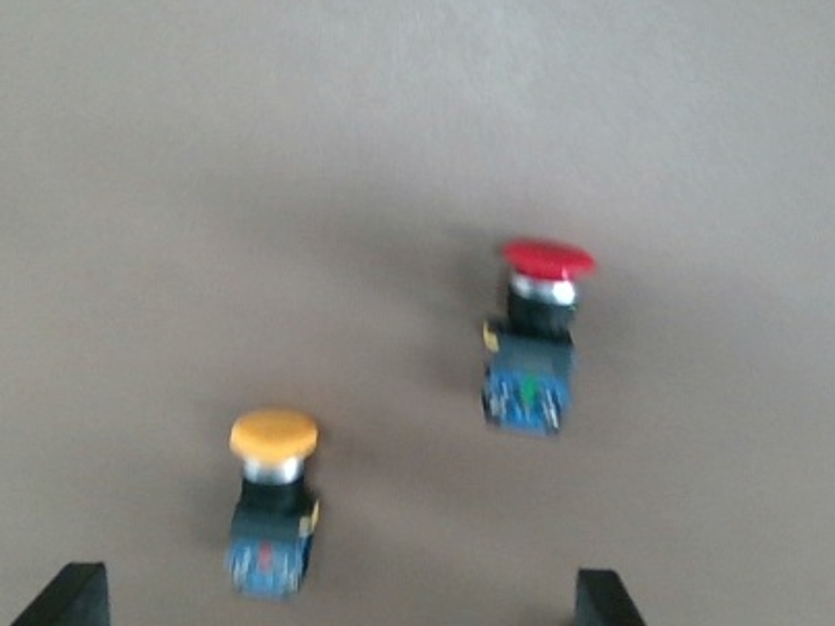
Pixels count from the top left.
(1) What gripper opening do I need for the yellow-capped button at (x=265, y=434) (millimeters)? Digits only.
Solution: 39
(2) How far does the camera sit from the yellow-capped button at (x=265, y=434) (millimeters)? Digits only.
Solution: 361
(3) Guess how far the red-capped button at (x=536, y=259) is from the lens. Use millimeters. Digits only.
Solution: 333
